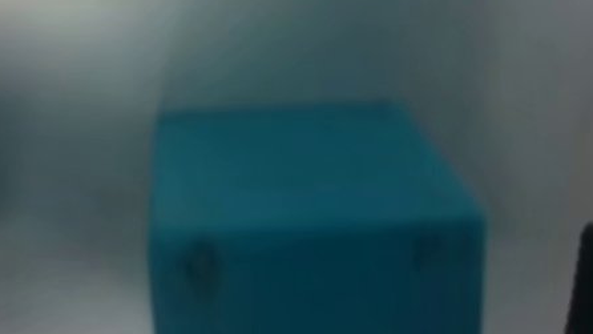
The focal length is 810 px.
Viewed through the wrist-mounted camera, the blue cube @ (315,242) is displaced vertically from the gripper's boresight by 1.7cm up.
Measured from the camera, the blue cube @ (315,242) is 9.9cm away.
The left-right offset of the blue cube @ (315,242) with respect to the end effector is 0.7cm to the right.
